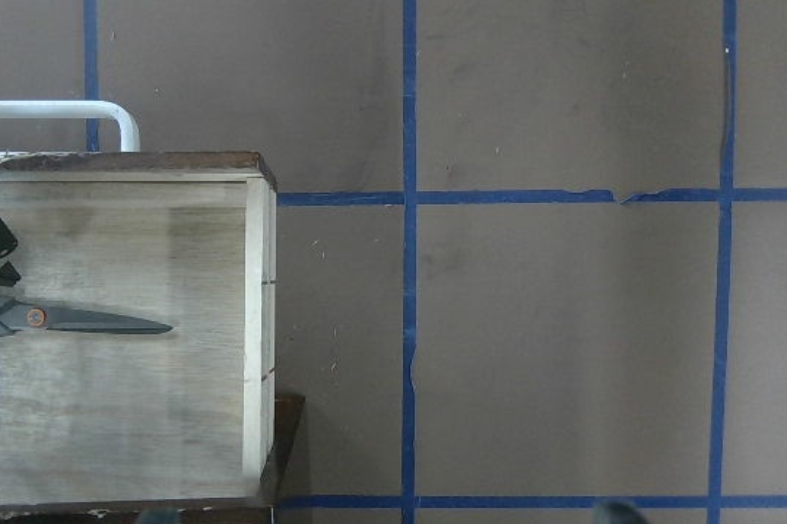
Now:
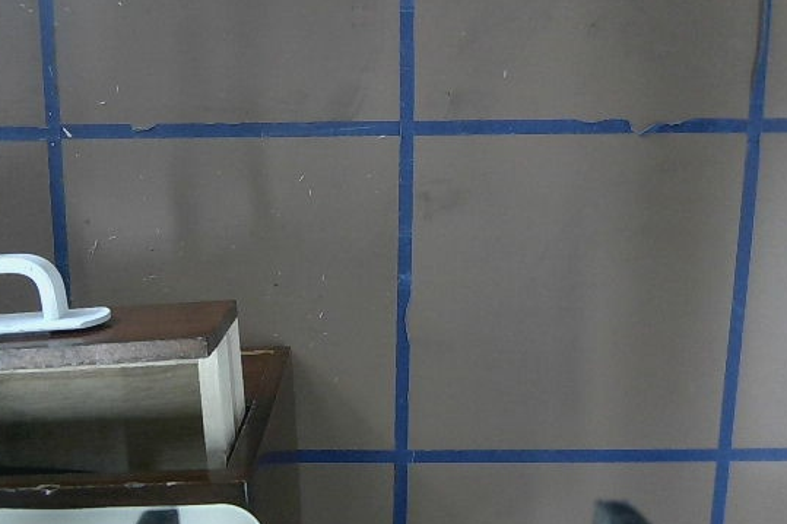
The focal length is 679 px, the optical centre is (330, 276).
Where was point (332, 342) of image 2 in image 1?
[343, 392]
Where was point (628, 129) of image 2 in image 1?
[611, 198]
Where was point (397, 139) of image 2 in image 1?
[402, 207]
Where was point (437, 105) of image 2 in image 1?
[437, 178]
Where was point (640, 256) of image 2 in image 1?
[626, 313]
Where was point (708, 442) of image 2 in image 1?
[699, 490]
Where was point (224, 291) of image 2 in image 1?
hidden
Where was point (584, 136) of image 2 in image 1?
[571, 204]
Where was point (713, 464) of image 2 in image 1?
[704, 511]
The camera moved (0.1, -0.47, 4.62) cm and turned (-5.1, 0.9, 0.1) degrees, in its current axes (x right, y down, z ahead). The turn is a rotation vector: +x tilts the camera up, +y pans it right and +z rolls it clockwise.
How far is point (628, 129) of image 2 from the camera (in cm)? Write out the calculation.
Same point in image 1: (611, 198)
Lens distortion: small
With the camera's turn undone = (611, 198) rotated by (5.1, -0.9, -0.1) degrees = (602, 136)
Disparity in x = 602 - 628 = -26 px
Pixels from centre = 602 - 330 = 272 px
Depth = (focal length × move right - pixels from centre × move ahead) / disparity = (679 × 0.1 - 272 × 4.62) / (-26) = (67.9 - 1256.64) / (-26) = -1188.74 / (-26) = 45.7 cm
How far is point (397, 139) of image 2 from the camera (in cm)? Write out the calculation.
Same point in image 1: (402, 207)
Lens distortion: small
With the camera's turn undone = (402, 207) rotated by (5.1, -0.9, -0.1) degrees = (392, 145)
Disparity in y = 145 - 139 = 6 px, too small to triangulate
Estimated depth ≈ 46.7 cm
